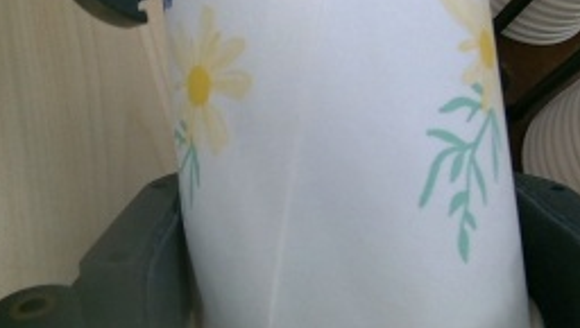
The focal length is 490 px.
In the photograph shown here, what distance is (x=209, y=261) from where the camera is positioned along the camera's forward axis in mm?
76

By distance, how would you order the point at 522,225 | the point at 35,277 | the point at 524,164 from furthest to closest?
the point at 524,164, the point at 35,277, the point at 522,225

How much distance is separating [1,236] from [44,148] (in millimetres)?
36

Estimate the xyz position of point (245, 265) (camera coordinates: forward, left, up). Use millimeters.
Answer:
(71, 6, -15)

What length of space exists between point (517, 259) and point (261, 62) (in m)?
0.050

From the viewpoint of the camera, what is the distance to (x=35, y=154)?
19.3 centimetres

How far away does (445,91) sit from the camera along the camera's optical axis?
0.068 m

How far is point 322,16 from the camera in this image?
66 mm

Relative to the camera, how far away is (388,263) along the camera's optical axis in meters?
0.066

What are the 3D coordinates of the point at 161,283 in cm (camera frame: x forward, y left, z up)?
(7.4, 1.9, -1.8)

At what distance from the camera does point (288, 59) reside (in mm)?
67

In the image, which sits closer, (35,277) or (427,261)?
(427,261)

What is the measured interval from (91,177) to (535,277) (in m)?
0.163

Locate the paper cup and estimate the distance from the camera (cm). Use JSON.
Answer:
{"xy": [338, 164], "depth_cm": 6.6}

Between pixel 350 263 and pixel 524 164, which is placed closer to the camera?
pixel 350 263

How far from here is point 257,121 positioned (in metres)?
0.069

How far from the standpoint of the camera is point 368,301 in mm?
66
